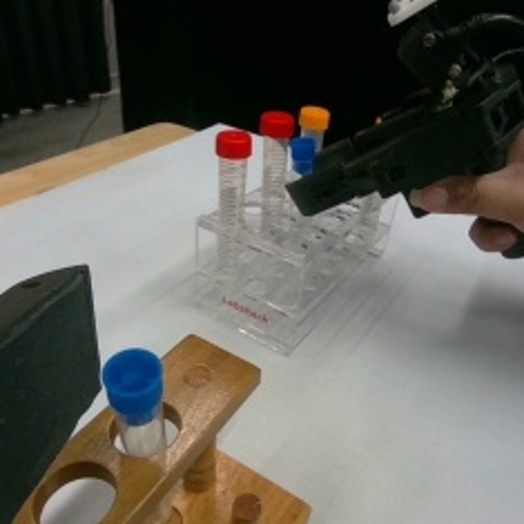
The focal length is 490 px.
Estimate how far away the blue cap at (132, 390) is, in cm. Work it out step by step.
True size: about 2.1 cm
Edge pixels: (132, 348), (132, 424)
Size in pixels = 424 - 348 = 76 px
Distance = focal length * true size / size in pixels = 490 * 2.1 / 76 = 13.5 cm
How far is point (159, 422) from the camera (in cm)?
14.6
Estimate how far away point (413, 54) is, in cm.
24.2
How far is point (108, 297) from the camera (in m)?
0.343
